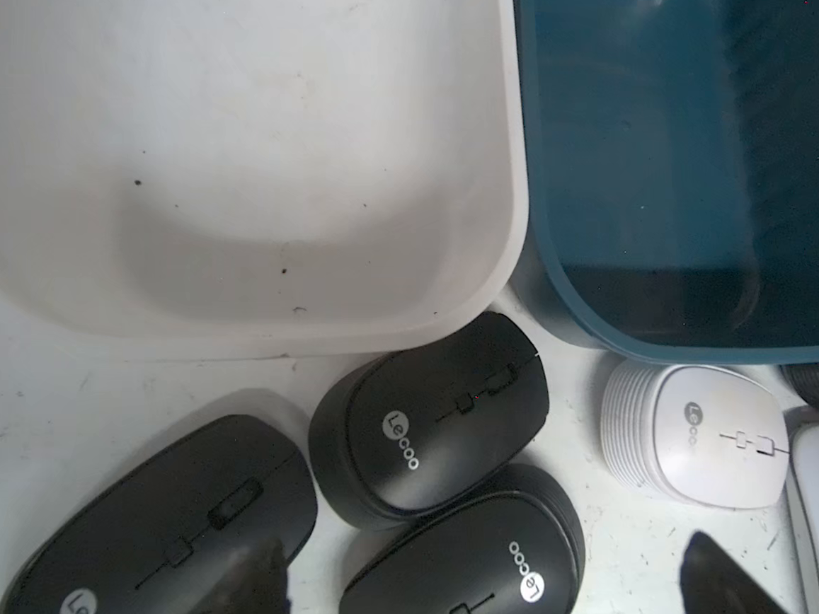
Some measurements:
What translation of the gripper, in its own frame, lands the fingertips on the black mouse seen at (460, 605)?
left 0.3 inches, down 3.2 inches, forward 1.5 inches
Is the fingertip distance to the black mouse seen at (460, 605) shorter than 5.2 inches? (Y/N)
Y
